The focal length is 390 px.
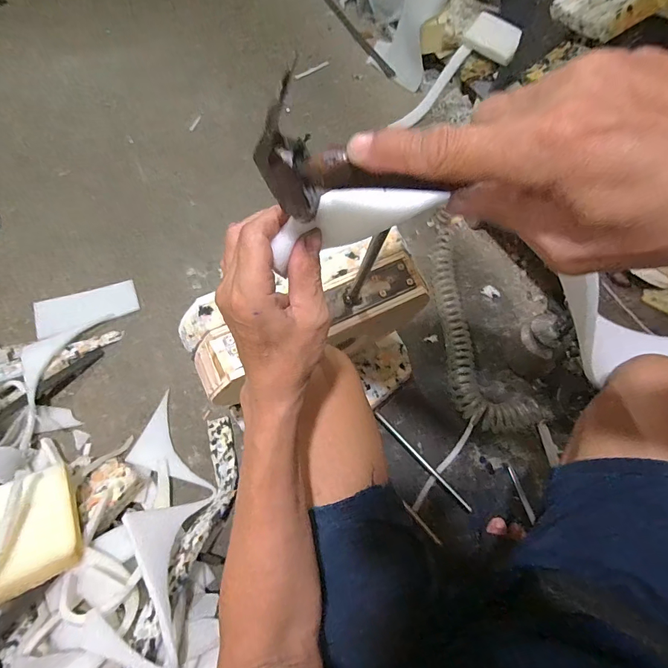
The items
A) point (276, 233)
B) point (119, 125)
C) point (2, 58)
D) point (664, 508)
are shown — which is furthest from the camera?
point (2, 58)

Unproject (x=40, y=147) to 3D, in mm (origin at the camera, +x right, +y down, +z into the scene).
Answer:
(-953, -608, 1263)

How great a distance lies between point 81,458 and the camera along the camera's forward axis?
731 millimetres

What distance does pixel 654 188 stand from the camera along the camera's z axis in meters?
0.131

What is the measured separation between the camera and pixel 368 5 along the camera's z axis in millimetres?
1729

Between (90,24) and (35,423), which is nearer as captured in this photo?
(35,423)

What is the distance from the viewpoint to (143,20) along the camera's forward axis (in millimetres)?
1828

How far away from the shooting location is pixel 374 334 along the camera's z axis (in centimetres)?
78.2

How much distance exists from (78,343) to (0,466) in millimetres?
279

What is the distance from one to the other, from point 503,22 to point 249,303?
4.761 ft

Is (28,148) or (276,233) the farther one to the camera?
(28,148)

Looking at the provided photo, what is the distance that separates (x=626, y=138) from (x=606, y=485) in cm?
42.7

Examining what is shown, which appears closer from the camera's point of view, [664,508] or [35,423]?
[664,508]

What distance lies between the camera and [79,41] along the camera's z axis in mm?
1708

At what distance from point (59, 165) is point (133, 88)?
54.4cm

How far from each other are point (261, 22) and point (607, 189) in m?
2.140

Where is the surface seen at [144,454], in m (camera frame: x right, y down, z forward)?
(-0.357, 0.227, 0.731)

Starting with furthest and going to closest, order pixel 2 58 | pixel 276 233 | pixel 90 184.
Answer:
pixel 2 58, pixel 90 184, pixel 276 233

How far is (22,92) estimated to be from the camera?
4.774 ft

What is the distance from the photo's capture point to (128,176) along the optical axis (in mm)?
1170

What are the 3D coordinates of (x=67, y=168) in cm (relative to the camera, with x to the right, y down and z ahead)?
(-81.6, -50.5, 118.9)

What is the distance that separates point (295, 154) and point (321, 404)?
9.60 inches

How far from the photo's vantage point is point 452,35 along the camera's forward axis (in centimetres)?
129.7
